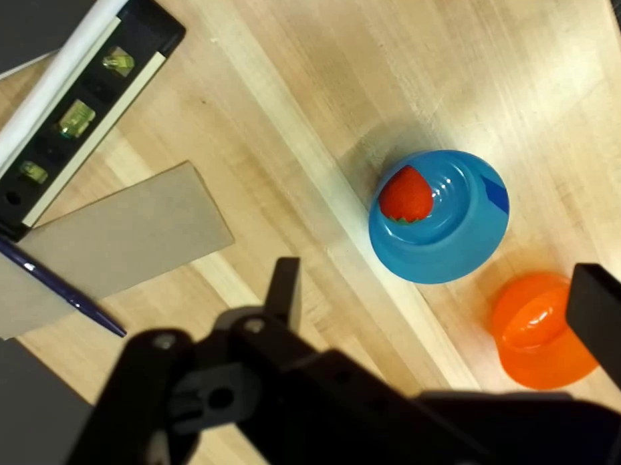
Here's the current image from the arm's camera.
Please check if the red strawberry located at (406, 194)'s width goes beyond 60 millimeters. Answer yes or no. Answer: no
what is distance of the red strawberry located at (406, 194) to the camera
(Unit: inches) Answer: 15.7
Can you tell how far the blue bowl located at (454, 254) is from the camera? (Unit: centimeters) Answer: 44.9
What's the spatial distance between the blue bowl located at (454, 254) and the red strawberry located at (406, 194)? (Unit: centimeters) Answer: 8.8
